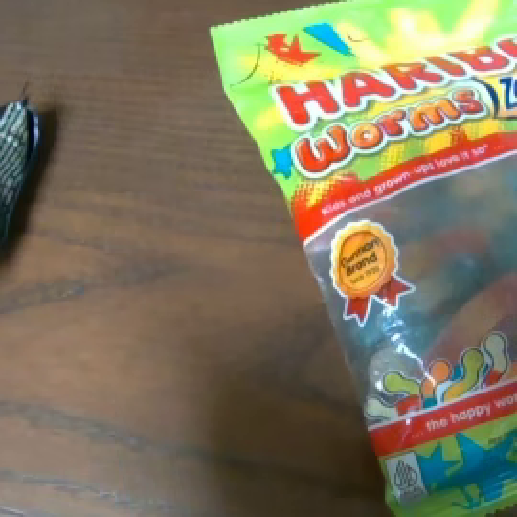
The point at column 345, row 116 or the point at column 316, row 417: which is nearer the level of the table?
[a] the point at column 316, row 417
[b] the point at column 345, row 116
[a] the point at column 316, row 417
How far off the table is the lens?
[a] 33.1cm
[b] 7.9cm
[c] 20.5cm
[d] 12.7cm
[c] 20.5cm
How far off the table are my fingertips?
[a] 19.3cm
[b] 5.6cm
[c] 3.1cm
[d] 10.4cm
[d] 10.4cm
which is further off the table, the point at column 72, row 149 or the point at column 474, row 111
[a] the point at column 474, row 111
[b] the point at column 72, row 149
[a] the point at column 474, row 111
